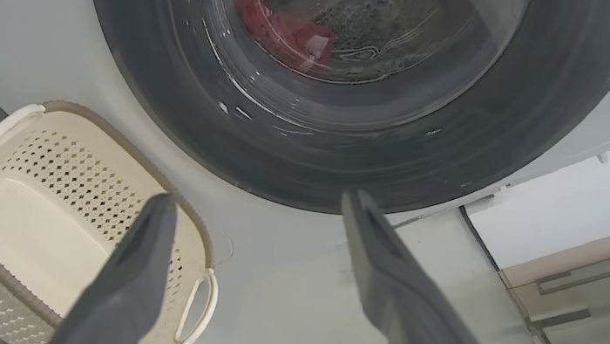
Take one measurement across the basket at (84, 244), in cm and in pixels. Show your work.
Physical size ≈ 23.8 cm
Edges: (8, 342), (149, 163)
Apparent size = √((149 − 8)² + (342 − 163)²) = 228 px
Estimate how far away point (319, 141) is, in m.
0.451
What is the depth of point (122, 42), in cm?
39.9
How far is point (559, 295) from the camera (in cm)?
376.4
